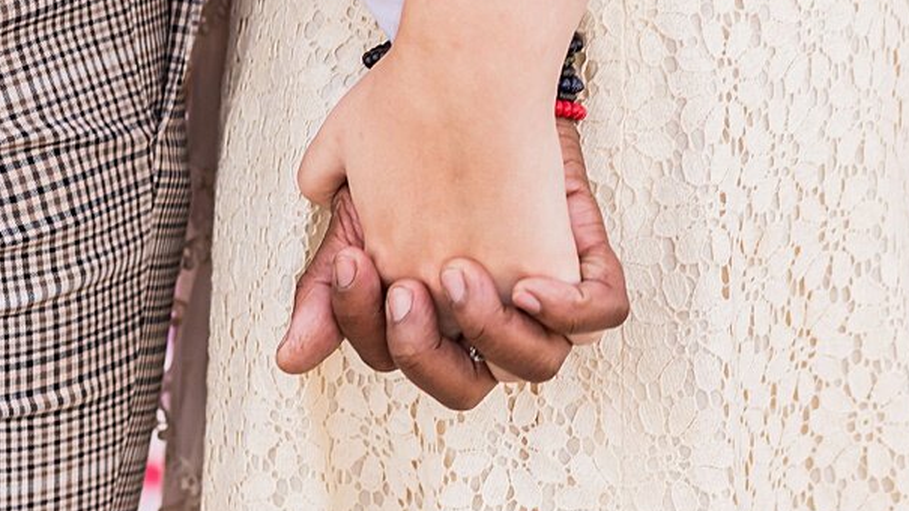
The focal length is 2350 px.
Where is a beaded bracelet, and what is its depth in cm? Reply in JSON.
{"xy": [561, 86], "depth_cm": 103.6}
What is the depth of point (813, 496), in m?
1.14
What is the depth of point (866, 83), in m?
1.11
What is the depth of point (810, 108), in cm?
107.9
